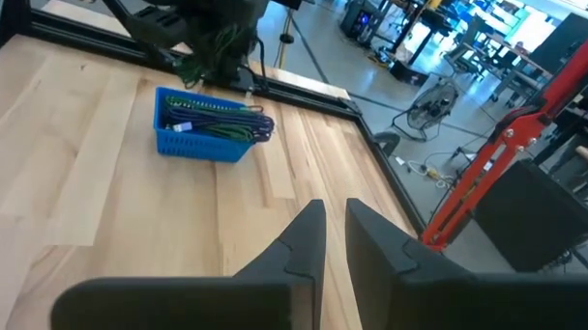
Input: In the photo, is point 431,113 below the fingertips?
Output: no
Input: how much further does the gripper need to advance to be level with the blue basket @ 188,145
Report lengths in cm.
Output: 34.4
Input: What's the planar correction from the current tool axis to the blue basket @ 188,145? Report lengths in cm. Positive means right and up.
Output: (-18.8, -9.0)
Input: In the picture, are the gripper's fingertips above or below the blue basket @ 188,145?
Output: below
